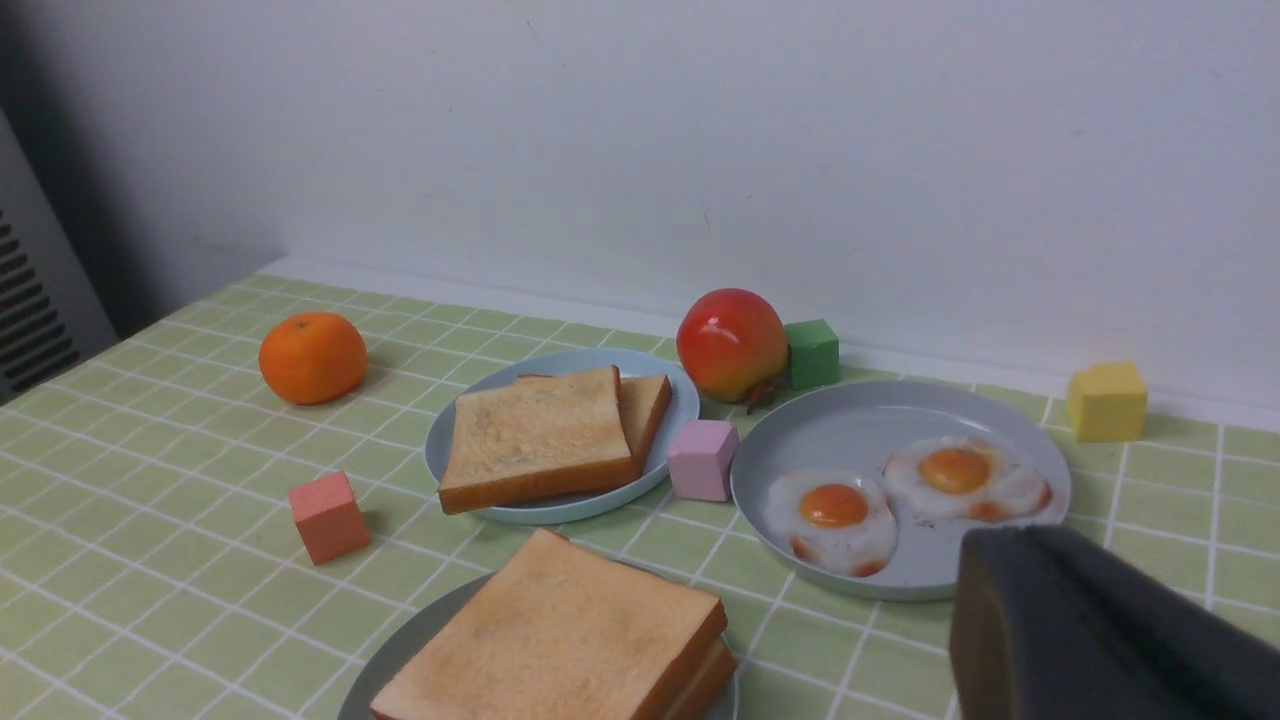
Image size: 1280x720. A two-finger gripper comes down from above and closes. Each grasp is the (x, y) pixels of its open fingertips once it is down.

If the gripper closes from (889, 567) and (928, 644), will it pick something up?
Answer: Yes

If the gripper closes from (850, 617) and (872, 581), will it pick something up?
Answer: Yes

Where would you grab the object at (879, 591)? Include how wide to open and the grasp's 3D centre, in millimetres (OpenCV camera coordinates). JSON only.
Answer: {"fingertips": [[827, 632], [858, 566]], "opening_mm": 49, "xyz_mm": [95, 114, 466]}

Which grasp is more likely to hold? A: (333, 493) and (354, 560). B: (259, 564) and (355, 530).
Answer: A

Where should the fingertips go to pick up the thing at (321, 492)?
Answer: [[287, 547], [378, 510]]

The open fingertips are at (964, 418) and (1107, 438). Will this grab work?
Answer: No

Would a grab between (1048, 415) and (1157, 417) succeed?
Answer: Yes

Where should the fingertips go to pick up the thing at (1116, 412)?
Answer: [[1051, 415], [1153, 415]]

